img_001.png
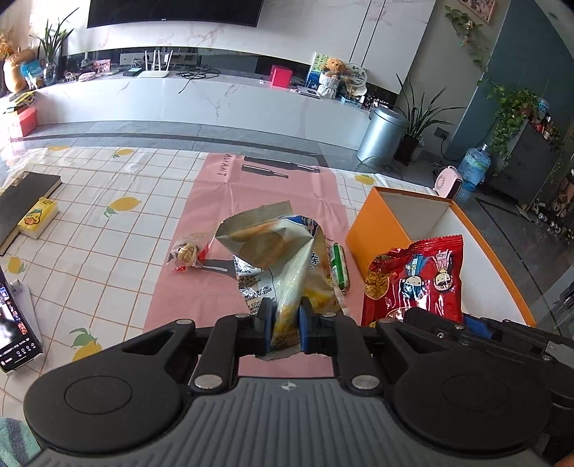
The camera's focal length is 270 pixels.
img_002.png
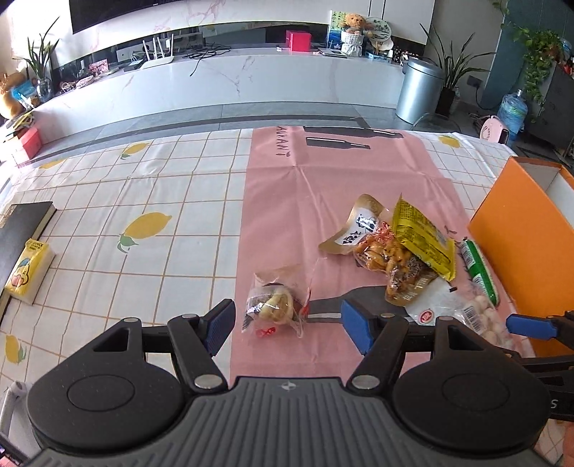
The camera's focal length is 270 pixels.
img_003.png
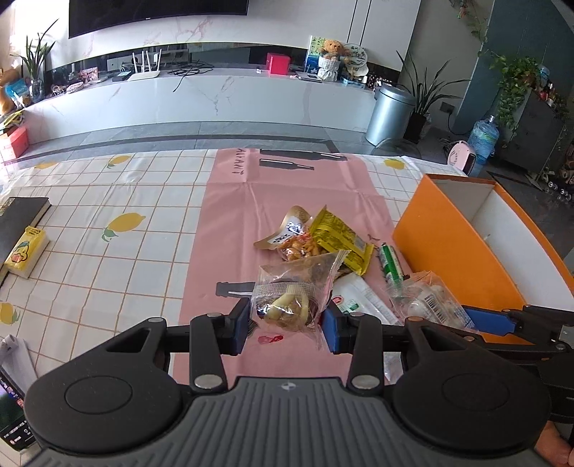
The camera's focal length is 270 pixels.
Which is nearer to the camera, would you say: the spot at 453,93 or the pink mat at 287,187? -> Should be the pink mat at 287,187.
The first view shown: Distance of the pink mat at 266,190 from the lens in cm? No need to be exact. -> It's 50 cm away.
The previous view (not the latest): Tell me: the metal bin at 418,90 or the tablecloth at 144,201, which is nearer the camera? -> The tablecloth, it seems.
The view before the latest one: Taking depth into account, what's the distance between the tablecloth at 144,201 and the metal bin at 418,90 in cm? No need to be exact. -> Estimated: 160 cm.
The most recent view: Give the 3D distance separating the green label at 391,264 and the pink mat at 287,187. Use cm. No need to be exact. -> About 20 cm apart.
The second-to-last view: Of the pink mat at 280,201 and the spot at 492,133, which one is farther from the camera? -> The spot at 492,133 is farther.
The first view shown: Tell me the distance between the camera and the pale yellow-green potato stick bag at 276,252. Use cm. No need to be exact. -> Estimated at 14 cm.
